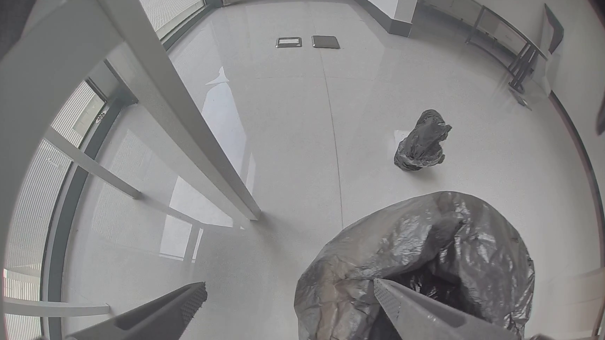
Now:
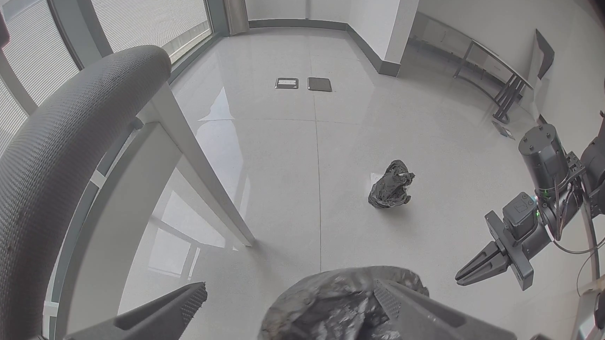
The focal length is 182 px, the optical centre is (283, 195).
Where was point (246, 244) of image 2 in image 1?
[251, 218]
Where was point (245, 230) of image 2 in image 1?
[249, 198]
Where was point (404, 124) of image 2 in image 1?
[423, 82]
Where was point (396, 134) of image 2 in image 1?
[415, 91]
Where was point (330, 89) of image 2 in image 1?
[338, 46]
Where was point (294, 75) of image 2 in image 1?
[296, 34]
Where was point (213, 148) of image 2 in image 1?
[209, 113]
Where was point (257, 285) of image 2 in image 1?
[267, 267]
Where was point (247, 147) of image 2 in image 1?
[247, 109]
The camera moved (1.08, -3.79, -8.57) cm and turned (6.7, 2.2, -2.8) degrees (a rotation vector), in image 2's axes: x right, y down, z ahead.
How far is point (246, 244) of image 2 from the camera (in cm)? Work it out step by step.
Same point in image 1: (251, 218)
Lens distortion: small
With the camera's turn undone = (251, 218) rotated by (-6.7, -2.2, 2.8) degrees = (241, 238)
Shift in y = 238 - 244 = -6 px, too small to triangulate
Estimated depth ≈ 44.9 cm
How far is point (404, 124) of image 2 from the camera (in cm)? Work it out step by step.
Same point in image 1: (423, 82)
Lens distortion: too large to triangulate
Estimated depth ≈ 69.9 cm
